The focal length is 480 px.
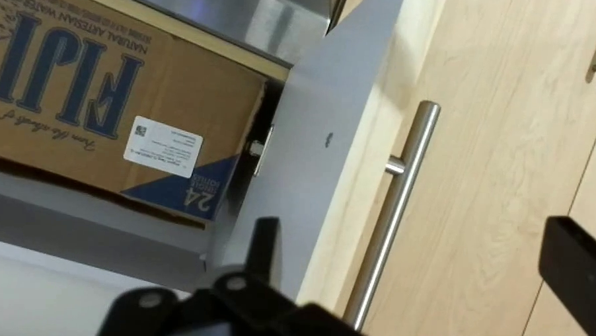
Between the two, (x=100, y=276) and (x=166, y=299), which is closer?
(x=166, y=299)

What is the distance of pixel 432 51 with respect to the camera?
597 mm

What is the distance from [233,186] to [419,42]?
1.370 ft

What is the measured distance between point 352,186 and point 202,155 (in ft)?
1.276

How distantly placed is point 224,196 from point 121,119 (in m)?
0.141

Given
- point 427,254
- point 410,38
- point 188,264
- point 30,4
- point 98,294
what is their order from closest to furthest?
point 410,38
point 30,4
point 427,254
point 98,294
point 188,264

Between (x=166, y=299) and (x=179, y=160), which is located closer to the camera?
(x=166, y=299)

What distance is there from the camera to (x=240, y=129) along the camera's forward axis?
57.5 cm

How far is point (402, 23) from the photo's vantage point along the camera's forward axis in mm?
203

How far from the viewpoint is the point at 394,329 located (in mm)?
612

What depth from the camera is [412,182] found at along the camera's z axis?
9.83 inches

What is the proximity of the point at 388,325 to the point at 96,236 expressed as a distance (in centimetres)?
43.8

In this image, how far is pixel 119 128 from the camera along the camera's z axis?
1.791 ft

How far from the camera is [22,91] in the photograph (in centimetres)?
52.3

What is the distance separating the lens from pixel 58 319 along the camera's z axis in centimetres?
66.0

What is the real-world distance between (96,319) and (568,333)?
0.661 m

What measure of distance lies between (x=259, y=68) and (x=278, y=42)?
0.038 meters

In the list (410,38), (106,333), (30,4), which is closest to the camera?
(106,333)

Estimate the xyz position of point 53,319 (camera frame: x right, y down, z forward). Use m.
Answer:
(-0.326, 0.202, 0.658)

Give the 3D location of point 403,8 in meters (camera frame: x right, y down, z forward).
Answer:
(0.044, -0.066, 0.202)

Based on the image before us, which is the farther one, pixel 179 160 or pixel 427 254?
pixel 427 254

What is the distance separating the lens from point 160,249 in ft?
2.510

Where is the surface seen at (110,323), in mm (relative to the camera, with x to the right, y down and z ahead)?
(-38, 32, 100)
